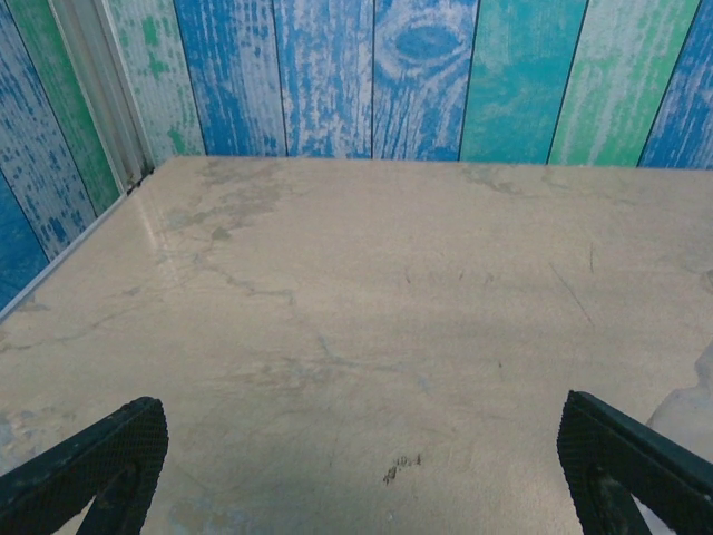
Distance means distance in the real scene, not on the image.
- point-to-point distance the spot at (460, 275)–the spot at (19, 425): 272 millimetres
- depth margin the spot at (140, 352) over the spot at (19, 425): 37 millimetres
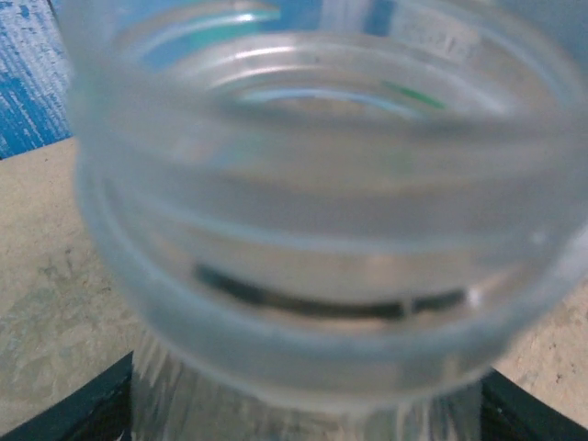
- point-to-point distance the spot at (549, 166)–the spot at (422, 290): 180 millimetres
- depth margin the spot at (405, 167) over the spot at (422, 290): 61 millimetres
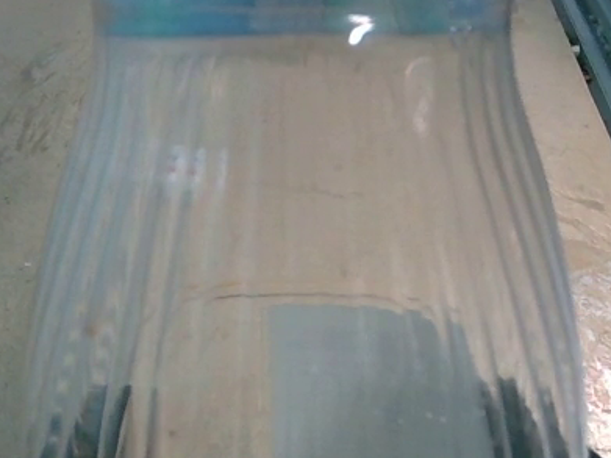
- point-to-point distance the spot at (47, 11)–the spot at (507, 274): 377 millimetres
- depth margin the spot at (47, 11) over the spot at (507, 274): 195 millimetres
